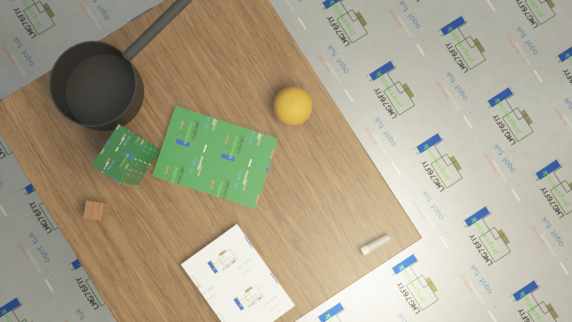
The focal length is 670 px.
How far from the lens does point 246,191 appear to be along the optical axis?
1.380 metres

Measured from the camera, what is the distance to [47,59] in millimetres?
2077

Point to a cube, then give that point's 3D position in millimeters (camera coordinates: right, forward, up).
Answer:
[95, 210], at (-383, 1341, -100)

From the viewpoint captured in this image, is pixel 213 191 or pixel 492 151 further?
pixel 492 151

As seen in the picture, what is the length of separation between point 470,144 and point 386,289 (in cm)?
52.6

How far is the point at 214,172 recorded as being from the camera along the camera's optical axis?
1.381 m

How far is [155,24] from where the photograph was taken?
1298 mm

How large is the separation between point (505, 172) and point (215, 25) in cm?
113.1

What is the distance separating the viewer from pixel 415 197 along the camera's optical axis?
2082 millimetres

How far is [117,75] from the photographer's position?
1.395 metres

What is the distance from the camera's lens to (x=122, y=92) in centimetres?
139.2

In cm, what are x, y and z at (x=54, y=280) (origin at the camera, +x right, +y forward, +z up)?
(-70.4, 202.8, -36.2)

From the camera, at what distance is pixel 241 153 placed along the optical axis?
1385 millimetres

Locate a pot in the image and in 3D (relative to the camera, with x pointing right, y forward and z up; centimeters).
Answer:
(103, 78), at (-38.1, 139.3, 17.1)

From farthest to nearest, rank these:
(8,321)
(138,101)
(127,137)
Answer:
1. (8,321)
2. (138,101)
3. (127,137)

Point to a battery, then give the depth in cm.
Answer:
(375, 244), 137.2 cm

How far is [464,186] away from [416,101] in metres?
0.307

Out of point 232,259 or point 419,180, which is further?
point 419,180

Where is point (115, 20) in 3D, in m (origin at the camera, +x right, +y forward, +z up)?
(-0.536, 2.093, 0.440)

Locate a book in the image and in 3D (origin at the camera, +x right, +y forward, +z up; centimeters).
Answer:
(237,280), at (-9.8, 135.6, -24.3)

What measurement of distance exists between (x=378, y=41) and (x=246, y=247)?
1006mm
